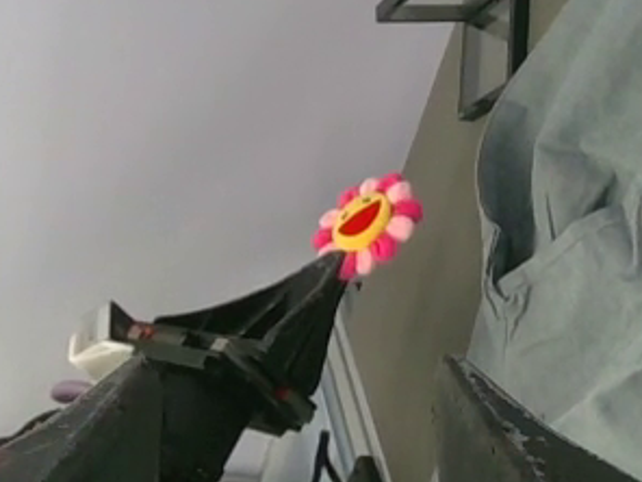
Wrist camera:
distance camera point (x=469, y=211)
21.6 in or so.

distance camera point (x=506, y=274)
17.7 in or so.

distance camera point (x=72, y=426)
4.2 in or so.

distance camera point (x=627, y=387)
13.7 in or so.

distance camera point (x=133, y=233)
29.6 in or so.

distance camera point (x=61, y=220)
28.8 in or so.

